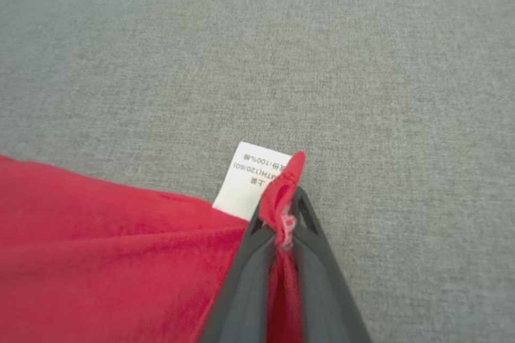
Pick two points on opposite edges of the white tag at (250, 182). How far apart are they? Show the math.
Actual span ≈ 3.1 cm
Opposite edges: (236, 216), (265, 148)
Span in the image = √((265 - 236)² + (216 - 148)²) = 74 px
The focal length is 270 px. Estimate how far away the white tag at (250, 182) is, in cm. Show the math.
Depth = focal length · actual span / span in the image = 270 · 3.1 / 74 = 11.3 cm
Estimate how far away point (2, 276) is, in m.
0.089
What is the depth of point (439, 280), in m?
0.090
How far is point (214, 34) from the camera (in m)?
0.152
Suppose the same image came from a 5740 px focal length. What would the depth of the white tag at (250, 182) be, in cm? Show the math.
Depth = focal length · actual span / span in the image = 5740 · 3.1 / 74 = 240.5 cm
